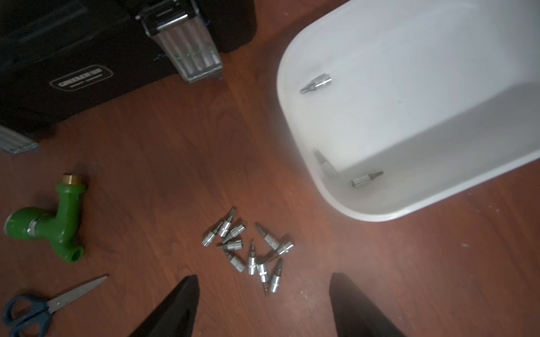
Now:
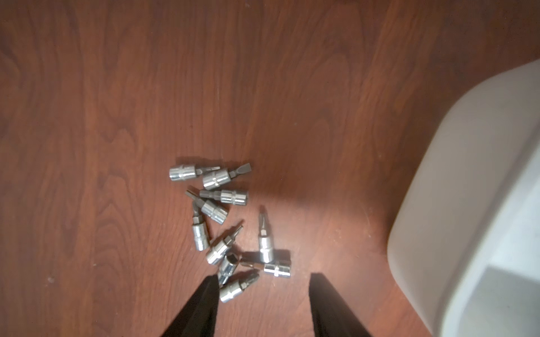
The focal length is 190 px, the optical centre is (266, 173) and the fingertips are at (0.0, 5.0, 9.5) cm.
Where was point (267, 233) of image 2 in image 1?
[266, 233]
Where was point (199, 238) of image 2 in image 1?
[237, 265]
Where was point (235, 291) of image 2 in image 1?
[276, 280]
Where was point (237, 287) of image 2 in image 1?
[276, 277]
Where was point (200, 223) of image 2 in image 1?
[232, 257]
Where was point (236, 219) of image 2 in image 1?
[248, 239]
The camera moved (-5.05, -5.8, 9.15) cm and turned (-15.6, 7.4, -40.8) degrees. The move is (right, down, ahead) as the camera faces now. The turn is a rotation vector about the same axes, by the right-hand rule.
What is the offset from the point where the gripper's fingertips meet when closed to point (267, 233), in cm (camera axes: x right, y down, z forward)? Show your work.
Match in image 1: (266, 233)
Lens distortion: small
Without the rotation = (266, 233) rotated by (15.6, -7.4, 40.8) degrees = (223, 162)
Shift in y = 162 - 233 = -71 px
Pixels from centre = 162 - 173 = -11 px
Depth = (focal length * move down - pixels from centre * move ahead) / shift = (190 * (-5.8) - (-11) * 9.15) / (-71) = (-1102 - (-100.65)) / (-71) = -1001.35 / (-71) = 14.1 cm
Right of the camera ~ 0.1 cm
Down from the camera ~ 4.2 cm
Offset = (right, down, depth) - fingertips = (0.1, 4.2, 14.1) - (0.0, 5.0, 9.5) = (0.1, -0.8, 4.6) cm
Is that point where the fingertips would close? no
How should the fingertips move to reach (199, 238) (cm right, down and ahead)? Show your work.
Match in image 1: (237, 265)
Lens distortion: small
Without the rotation = (237, 265) rotated by (15.6, -7.4, 40.8) degrees = (181, 167)
Shift in y = 167 - 238 = -71 px
Pixels from centre = 167 - 173 = -6 px
Depth = (focal length * move down - pixels from centre * move ahead) / shift = (190 * (-5.8) - (-6) * 9.15) / (-71) = (-1102 - (-54.9)) / (-71) = -1047.1 / (-71) = 14.7 cm
Right of the camera ~ -5.2 cm
Down from the camera ~ 4.8 cm
Offset = (right, down, depth) - fingertips = (-5.2, 4.8, 14.7) - (0.0, 5.0, 9.5) = (-5.2, -0.2, 5.2) cm
Is that point where the fingertips would close? no
